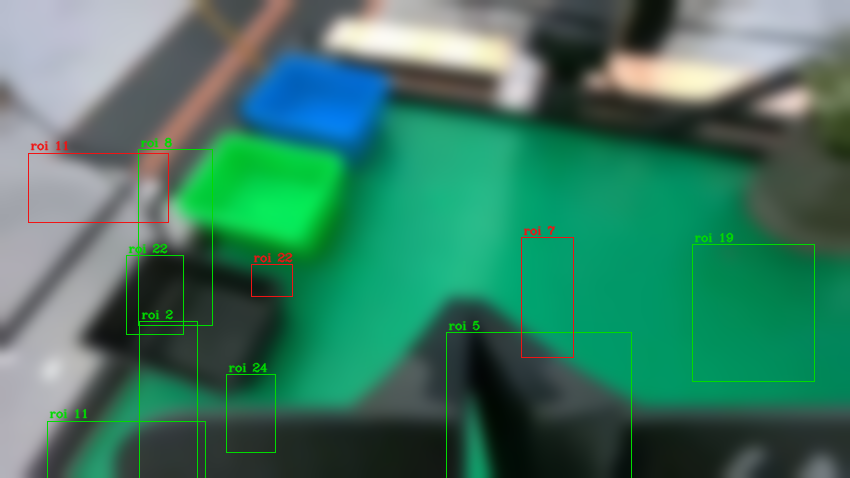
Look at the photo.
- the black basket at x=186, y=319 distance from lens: 45.4 centimetres
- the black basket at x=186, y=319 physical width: 15.8 centimetres
